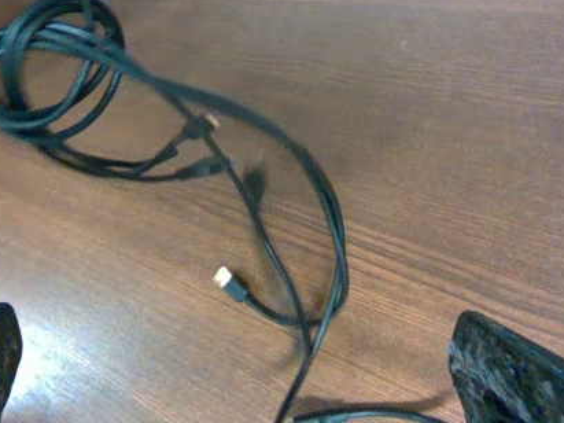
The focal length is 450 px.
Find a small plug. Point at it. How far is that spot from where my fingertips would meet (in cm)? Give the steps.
Where the fingertips would meet: pixel (238, 337), depth ≈ 9.5 cm
Small plug: pixel (225, 279), depth ≈ 39.4 cm
Ahead = object depth - fingertip depth = 39.4 - 9.5 = 29.9 cm
Right of the fingertips ≈ -1.2 cm
Down from the fingertips ≈ 5.8 cm
Distance = √(ahead² + right² + down²) = √(29.9² + (-1.2)² + 5.8²) = 30.5 cm
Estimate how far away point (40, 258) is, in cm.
49.1
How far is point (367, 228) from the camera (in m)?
0.372
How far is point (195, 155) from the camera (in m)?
0.472
